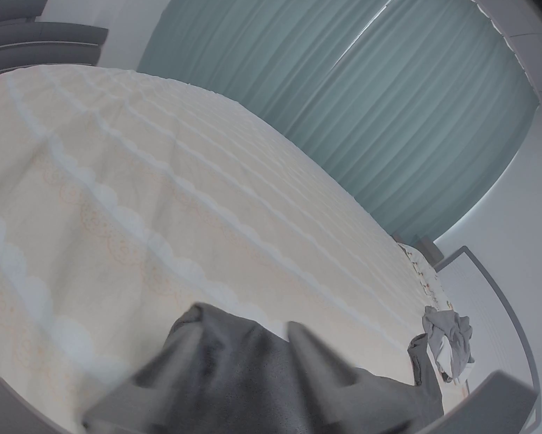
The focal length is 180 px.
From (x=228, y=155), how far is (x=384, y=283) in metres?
0.44

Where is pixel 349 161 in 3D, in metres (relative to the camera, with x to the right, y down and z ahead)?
(0.608, -0.428, 1.353)

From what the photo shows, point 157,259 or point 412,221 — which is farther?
point 412,221

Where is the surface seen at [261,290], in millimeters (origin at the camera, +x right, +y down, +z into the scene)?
(-7, 61, 143)

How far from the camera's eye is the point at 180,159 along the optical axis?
0.20 m

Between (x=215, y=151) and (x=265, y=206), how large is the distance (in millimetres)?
124

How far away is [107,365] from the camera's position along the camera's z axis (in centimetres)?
4.5

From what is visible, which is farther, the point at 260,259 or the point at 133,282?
the point at 260,259

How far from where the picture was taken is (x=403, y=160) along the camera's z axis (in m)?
1.25

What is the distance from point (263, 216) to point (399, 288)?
50.9cm

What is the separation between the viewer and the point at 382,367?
6.82 inches

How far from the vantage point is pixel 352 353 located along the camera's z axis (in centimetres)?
15.8

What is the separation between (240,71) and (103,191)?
62.47 inches

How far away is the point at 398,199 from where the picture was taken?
4.543 ft

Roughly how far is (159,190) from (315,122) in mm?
1404

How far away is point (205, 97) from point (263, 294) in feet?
2.36

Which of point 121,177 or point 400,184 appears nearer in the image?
point 121,177

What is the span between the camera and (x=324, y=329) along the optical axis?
158 millimetres

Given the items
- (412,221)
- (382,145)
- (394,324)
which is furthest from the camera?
(412,221)

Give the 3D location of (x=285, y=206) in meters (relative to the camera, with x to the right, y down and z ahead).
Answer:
(0.023, -0.017, 0.295)

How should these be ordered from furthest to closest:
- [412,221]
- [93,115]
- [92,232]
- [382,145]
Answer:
[412,221]
[382,145]
[93,115]
[92,232]

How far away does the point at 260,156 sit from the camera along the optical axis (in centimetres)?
40.9

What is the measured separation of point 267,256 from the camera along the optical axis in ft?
0.58
